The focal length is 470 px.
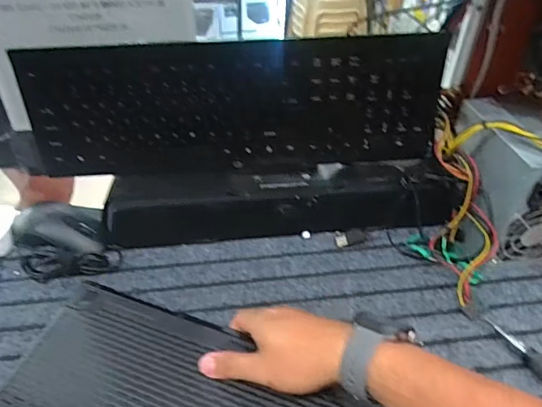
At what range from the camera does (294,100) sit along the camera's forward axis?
0.504m

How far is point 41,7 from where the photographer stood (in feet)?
1.498

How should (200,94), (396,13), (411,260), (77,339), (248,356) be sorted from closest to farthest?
1. (248,356)
2. (77,339)
3. (200,94)
4. (411,260)
5. (396,13)

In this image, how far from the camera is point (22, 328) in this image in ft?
1.582

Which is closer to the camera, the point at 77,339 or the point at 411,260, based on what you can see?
the point at 77,339

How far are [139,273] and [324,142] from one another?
0.864 ft

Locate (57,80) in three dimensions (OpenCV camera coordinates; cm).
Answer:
(-21.8, -12.5, 47.4)

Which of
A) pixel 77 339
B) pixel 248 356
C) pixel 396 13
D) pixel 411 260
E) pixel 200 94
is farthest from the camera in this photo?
pixel 396 13

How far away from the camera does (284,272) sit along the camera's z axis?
549 millimetres

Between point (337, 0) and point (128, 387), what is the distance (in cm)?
206.0

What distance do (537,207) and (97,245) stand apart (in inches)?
19.31

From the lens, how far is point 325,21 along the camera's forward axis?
2.169 m

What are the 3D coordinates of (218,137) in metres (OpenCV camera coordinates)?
(-0.059, -0.074, 0.524)

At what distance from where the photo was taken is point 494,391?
11.17 inches

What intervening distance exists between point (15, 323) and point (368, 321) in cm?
37.4

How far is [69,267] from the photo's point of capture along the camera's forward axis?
530 mm

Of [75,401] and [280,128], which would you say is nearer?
[75,401]

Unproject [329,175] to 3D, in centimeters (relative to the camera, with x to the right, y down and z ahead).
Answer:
(7.0, -3.4, 57.0)

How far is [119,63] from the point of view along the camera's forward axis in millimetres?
469

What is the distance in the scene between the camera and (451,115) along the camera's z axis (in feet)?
1.929

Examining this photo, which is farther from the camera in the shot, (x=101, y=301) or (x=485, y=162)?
(x=485, y=162)

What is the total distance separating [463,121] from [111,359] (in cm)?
46.9

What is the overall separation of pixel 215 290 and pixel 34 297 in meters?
0.202
